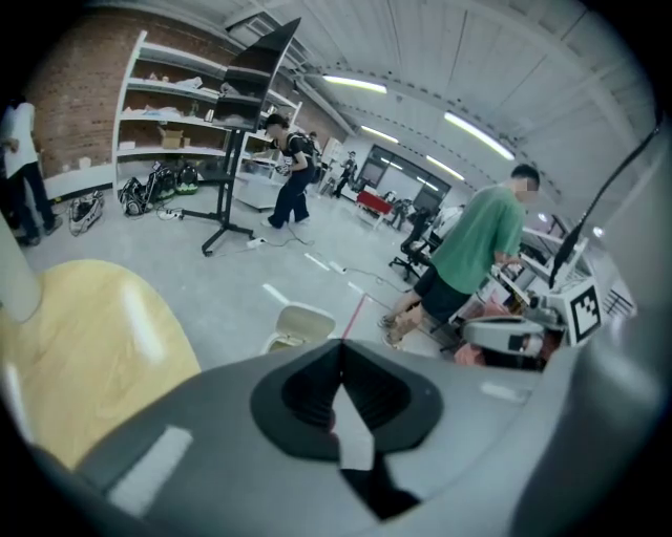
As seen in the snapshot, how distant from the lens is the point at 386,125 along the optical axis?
12.188 ft

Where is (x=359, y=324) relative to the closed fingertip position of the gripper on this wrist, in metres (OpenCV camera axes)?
(0.186, 0.508, 1.213)

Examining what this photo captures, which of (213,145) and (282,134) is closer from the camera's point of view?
(282,134)

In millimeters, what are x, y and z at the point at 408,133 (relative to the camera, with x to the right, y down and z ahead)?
(2035, -3631, 3561)

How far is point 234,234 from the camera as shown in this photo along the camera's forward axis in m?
1.501

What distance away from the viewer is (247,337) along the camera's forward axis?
0.836 meters

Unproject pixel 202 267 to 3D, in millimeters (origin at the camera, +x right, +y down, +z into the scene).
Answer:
(-1065, 57, 1024)

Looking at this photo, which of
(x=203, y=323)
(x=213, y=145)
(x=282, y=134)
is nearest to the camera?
(x=203, y=323)

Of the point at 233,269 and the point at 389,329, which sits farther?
the point at 389,329

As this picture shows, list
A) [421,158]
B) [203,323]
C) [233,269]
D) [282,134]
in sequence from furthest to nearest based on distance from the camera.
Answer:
[421,158]
[282,134]
[233,269]
[203,323]

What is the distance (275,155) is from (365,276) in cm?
318.4

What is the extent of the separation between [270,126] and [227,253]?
51.69 inches

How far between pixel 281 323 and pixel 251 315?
0.607 m

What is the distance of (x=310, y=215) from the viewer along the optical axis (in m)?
2.901

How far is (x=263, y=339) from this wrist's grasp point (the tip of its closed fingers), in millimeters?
998

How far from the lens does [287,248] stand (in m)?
1.751

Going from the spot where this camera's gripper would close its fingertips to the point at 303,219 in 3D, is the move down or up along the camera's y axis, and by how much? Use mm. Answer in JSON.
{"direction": "up", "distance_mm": 699}

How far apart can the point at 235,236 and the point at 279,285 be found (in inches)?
30.70

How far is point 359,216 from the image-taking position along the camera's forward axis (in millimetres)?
4617

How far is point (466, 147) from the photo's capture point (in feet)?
8.353

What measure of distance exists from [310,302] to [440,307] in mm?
975

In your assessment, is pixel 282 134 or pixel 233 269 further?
pixel 282 134

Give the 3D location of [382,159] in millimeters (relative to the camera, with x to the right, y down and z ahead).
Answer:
(1682, -3762, 5194)

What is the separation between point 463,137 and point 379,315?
3.978 meters

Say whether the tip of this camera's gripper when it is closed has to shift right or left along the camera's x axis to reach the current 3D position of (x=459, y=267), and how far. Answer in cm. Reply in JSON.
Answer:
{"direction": "right", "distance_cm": 70.3}

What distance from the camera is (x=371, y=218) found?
16.889 feet

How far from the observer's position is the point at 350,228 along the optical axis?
3.336 m
